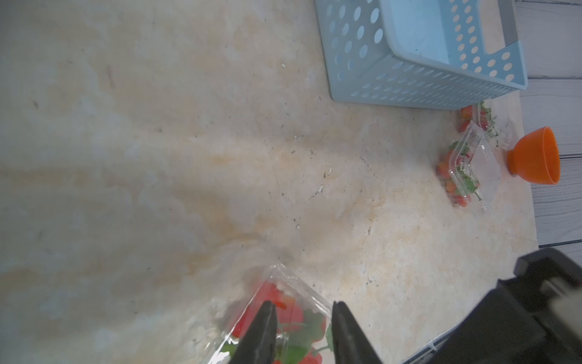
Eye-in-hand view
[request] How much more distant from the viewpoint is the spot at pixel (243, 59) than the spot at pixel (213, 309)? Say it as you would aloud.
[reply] Three centimetres
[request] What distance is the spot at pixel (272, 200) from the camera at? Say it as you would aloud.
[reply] Seventeen centimetres
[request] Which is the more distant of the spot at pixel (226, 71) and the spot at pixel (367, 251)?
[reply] The spot at pixel (367, 251)
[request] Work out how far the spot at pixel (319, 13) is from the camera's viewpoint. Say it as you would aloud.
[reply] Twenty-one centimetres
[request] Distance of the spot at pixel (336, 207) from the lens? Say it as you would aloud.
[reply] Twenty centimetres
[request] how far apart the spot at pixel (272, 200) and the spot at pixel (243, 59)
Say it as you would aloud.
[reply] Eleven centimetres
